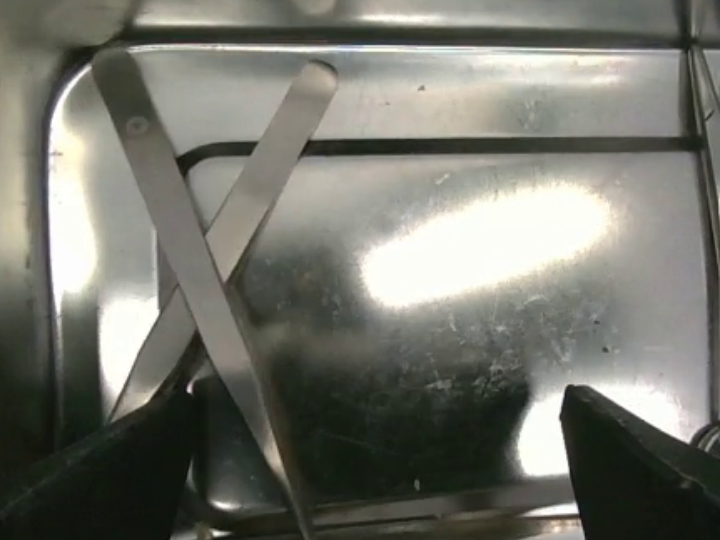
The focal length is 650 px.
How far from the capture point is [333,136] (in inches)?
6.36

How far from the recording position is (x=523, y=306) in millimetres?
163

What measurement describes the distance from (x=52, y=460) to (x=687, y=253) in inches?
5.99

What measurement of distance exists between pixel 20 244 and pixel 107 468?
0.06 meters

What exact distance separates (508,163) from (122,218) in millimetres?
94

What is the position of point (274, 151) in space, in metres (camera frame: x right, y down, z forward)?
(-0.020, -0.028, 0.159)

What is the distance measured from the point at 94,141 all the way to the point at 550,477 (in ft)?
0.45

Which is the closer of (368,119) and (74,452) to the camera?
(74,452)

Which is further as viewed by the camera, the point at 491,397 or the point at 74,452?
the point at 491,397

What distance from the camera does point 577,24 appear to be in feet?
0.51

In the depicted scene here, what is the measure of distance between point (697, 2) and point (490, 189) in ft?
0.21

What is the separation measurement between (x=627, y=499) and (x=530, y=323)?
6.5cm

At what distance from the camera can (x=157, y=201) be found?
0.510 ft

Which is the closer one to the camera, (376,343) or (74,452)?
(74,452)

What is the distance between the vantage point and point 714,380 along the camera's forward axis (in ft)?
0.54

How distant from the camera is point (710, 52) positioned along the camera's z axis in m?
0.17

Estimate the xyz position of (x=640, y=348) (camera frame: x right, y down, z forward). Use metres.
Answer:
(0.073, 0.021, 0.164)

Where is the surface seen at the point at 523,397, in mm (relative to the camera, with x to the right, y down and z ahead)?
(42, 32, 162)

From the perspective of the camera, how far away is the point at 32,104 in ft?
0.49

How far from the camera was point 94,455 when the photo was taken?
0.353 ft

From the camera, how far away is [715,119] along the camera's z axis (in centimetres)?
16.7
